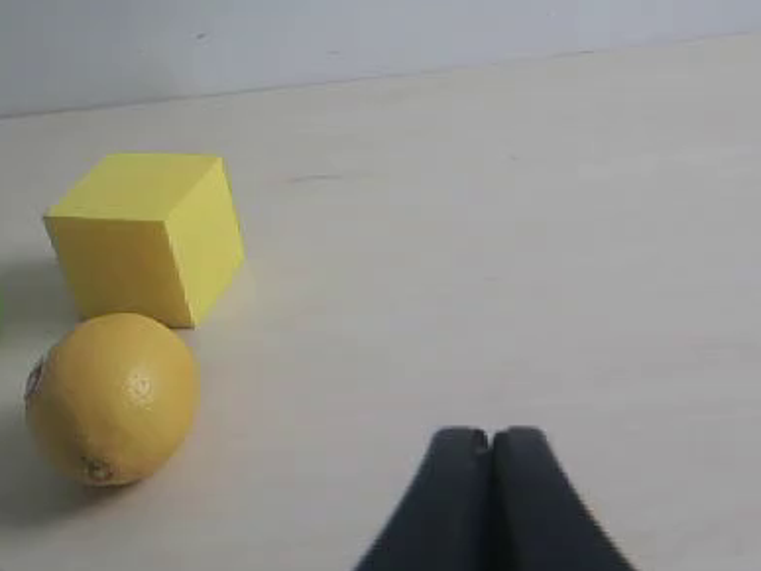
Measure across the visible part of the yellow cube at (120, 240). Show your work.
Actual span ~ 8.5 cm
Endpoints: (52, 240), (242, 240)
Apparent span = 242 - 52 = 190 px
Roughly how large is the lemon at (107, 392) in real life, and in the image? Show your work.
Actual span ~ 5.7 cm
Endpoints: (58, 343), (170, 456)
Apparent span = sqrt((170 - 58)**2 + (456 - 343)**2) = 159 px
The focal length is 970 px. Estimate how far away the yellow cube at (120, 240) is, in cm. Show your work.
Depth = focal length * actual span / apparent span = 970 * 8.5 / 190 = 43.4 cm
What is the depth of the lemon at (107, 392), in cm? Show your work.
Depth = focal length * actual span / apparent span = 970 * 5.7 / 159 = 34.8 cm
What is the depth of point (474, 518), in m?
0.09
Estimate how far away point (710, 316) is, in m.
0.43
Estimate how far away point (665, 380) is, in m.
0.39
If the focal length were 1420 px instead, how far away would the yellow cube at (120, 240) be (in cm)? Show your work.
Depth = focal length * actual span / apparent span = 1420 * 8.5 / 190 = 63.5 cm
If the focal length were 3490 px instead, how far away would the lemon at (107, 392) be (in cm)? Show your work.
Depth = focal length * actual span / apparent span = 3490 * 5.7 / 159 = 125.1 cm
